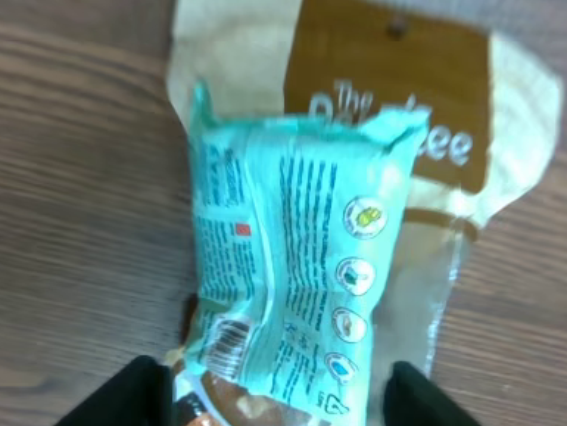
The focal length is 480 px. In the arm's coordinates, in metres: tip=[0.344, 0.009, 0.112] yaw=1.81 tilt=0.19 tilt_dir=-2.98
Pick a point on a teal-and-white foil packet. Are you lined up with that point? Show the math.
Teal-and-white foil packet: pixel (299, 177)
Spot straight below the gripper: (268, 274)
Error right in the image ≈ 0.008 m
Error up in the image ≈ 0.032 m
Image right, in the arm's axes = (cos(yaw), sin(yaw)) = (cos(1.81), sin(1.81)) = (-0.237, 0.972)
Image up, in the arm's axes = (-sin(yaw), cos(yaw)) = (-0.972, -0.237)
Move = error right * image right + error up * image up = 0.008 * (-0.237, 0.972) + 0.032 * (-0.972, -0.237) = (-0.033, 0.000) m
Target = tip + move = (0.344, 0.009) + (-0.033, 0.000) = (0.311, 0.009) m
Distance to move = sqrt((-0.033)^2 + 0.000^2) = 0.033 m
Lined up (within 0.02 m)? 0.033 >= 0.02, so no
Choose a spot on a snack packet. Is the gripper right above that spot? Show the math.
Snack packet: pixel (296, 49)
Spot straight below the gripper: (268, 274)
Error right in the image ≈ 0.011 m
Error up in the image ≈ 0.069 m
Image right, in the arm's axes = (cos(yaw), sin(yaw)) = (cos(1.81), sin(1.81)) = (-0.237, 0.972)
Image up, in the arm's axes = (-sin(yaw), cos(yaw)) = (-0.972, -0.237)
Move = error right * image right + error up * image up = 0.011 * (-0.237, 0.972) + 0.069 * (-0.972, -0.237) = (-0.070, -0.006) m
Target = tip + move = (0.344, 0.009) + (-0.070, -0.006) = (0.274, 0.003) m
Distance to move = sqrt((-0.070)^2 + (-0.006)^2) = 0.070 m
Lined up (within 0.02 m)? 0.070 >= 0.02, so no
